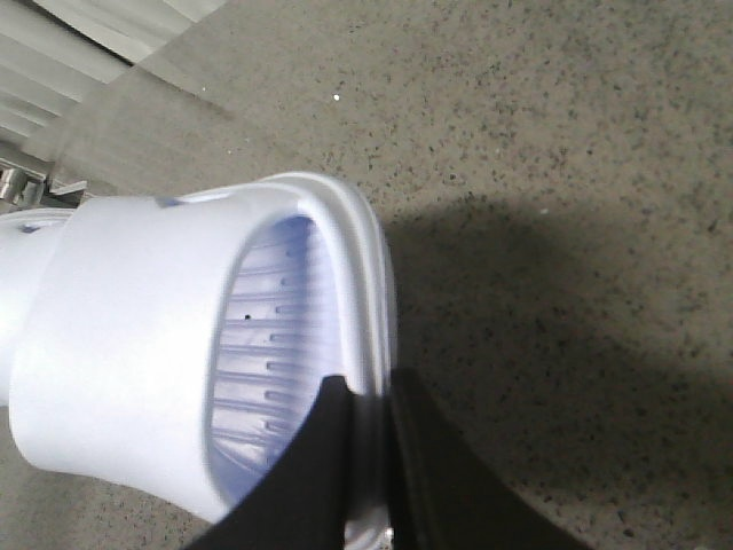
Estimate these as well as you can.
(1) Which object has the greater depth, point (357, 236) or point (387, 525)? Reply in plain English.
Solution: Point (357, 236) is more distant.
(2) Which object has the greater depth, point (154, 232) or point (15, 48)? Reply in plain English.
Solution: Point (15, 48) is more distant.
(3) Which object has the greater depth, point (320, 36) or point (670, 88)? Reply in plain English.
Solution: Point (320, 36) is more distant.
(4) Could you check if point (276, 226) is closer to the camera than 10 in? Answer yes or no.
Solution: Yes.
